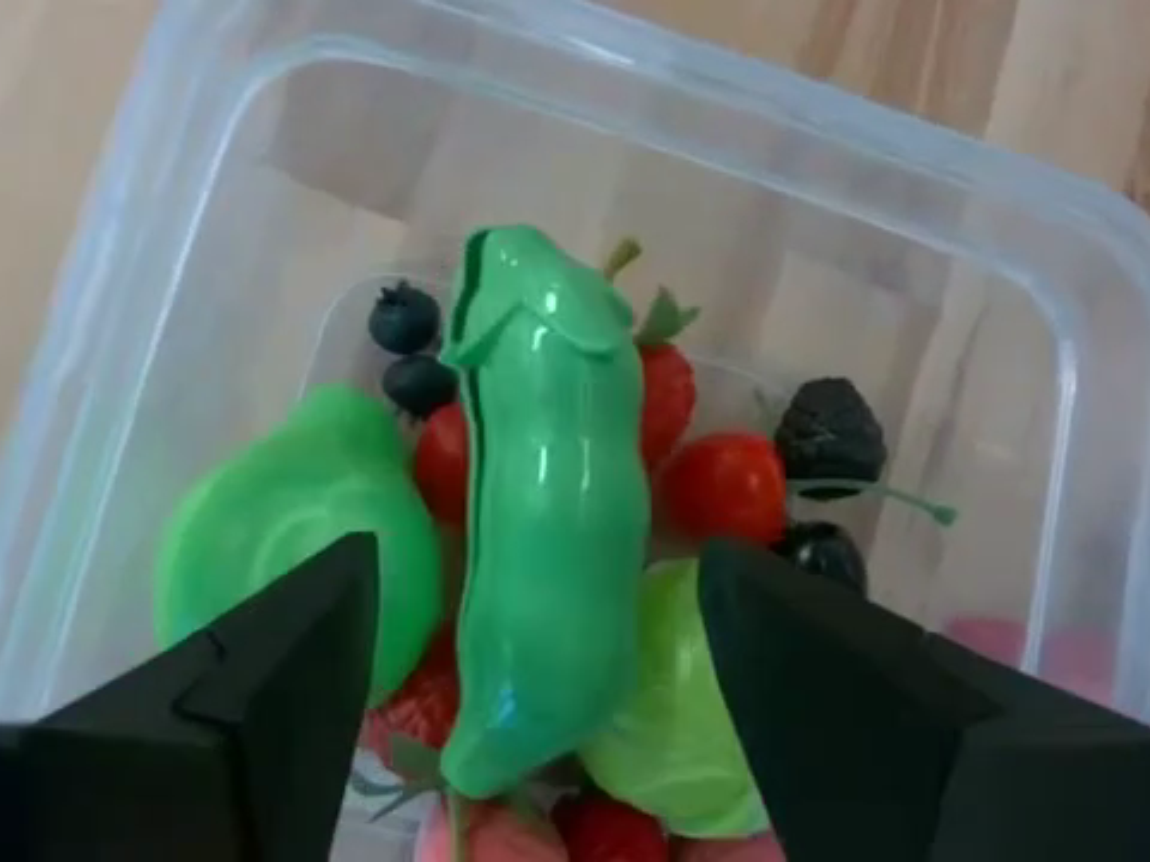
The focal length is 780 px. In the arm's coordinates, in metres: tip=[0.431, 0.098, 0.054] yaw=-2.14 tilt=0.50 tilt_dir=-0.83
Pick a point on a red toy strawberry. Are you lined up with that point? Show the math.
Red toy strawberry: at (588, 824)
Going straight down, the gripper lands at: (539, 571)
Gap right in the image: about 0.016 m
Gap up in the image: about -0.051 m
Image right, in the arm's axes = (cos(yaw), sin(yaw)) = (cos(-2.14), sin(-2.14)) = (-0.539, -0.842)
Image up, in the arm's axes = (-sin(yaw), cos(yaw)) = (0.842, -0.539)
Move = gap right * image right + gap up * image up = 0.016 * (-0.539, -0.842) + (-0.051) * (0.842, -0.539) = (-0.052, 0.014) m
Goal = tip + move = (0.431, 0.098) + (-0.052, 0.014) = (0.379, 0.112) m
Length of the move = sqrt((-0.052)^2 + 0.014^2) = 0.054 m
Lined up (within 0.02 m)? 0.054 >= 0.02, so no
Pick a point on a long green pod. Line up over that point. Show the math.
Long green pod: at (540, 350)
Going straight down, the gripper lands at: (539, 571)
Gap right in the image: about 0.000 m
Gap up in the image: about 0.034 m
Image right, in the arm's axes = (cos(yaw), sin(yaw)) = (cos(-2.14), sin(-2.14)) = (-0.539, -0.842)
Image up, in the arm's axes = (-sin(yaw), cos(yaw)) = (0.842, -0.539)
Move = gap right * image right + gap up * image up = 0.000 * (-0.539, -0.842) + 0.034 * (0.842, -0.539) = (0.029, -0.018) m
Goal = tip + move = (0.431, 0.098) + (0.029, -0.018) = (0.460, 0.080) m
Length of the move = sqrt(0.029^2 + (-0.018)^2) = 0.034 m
Lined up already (within 0.02 m)? 0.034 >= 0.02, so no
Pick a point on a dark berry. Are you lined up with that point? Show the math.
Dark berry: at (408, 314)
Going straight down, the gripper lands at: (539, 571)
Gap right in the image: about -0.020 m
Gap up in the image: about 0.052 m
Image right, in the arm's axes = (cos(yaw), sin(yaw)) = (cos(-2.14), sin(-2.14)) = (-0.539, -0.842)
Image up, in the arm's axes = (-sin(yaw), cos(yaw)) = (0.842, -0.539)
Move = gap right * image right + gap up * image up = -0.020 * (-0.539, -0.842) + 0.052 * (0.842, -0.539) = (0.055, -0.011) m
Goal = tip + move = (0.431, 0.098) + (0.055, -0.011) = (0.486, 0.087) m
Length of the move = sqrt(0.055^2 + (-0.011)^2) = 0.056 m
Lined up (within 0.02 m)? 0.056 >= 0.02, so no
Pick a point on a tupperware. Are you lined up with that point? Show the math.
Tupperware: at (343, 130)
Going straight down, the gripper lands at: (539, 571)
Gap right in the image: about -0.036 m
Gap up in the image: about 0.103 m
Image right, in the arm's axes = (cos(yaw), sin(yaw)) = (cos(-2.14), sin(-2.14)) = (-0.539, -0.842)
Image up, in the arm's axes = (-sin(yaw), cos(yaw)) = (0.842, -0.539)
Move = gap right * image right + gap up * image up = -0.036 * (-0.539, -0.842) + 0.103 * (0.842, -0.539) = (0.106, -0.025) m
Goal = tip + move = (0.431, 0.098) + (0.106, -0.025) = (0.537, 0.073) m
Length of the move = sqrt(0.106^2 + (-0.025)^2) = 0.109 m
Lined up (within 0.02 m)? 0.109 >= 0.02, so no
